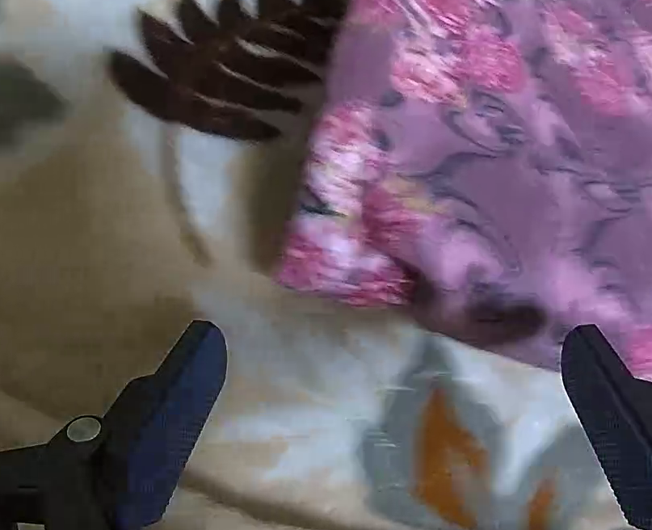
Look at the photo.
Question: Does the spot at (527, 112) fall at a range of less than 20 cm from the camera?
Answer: Yes.

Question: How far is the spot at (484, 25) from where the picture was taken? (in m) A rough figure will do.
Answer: Around 0.16 m.

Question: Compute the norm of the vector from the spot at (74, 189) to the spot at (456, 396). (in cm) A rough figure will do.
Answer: Around 14 cm.

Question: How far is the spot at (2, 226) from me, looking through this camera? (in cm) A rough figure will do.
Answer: Around 12 cm.

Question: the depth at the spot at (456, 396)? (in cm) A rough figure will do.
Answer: Around 17 cm.

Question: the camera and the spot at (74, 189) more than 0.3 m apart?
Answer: No.

